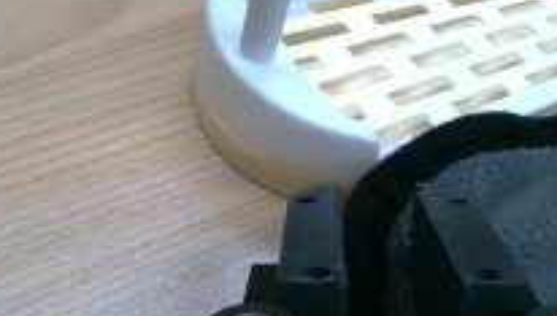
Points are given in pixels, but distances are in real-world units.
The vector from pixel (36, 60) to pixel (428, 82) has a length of 99 mm.
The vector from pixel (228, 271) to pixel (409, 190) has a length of 41 mm.
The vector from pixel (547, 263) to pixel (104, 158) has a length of 102 mm.
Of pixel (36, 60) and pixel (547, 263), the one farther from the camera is pixel (36, 60).
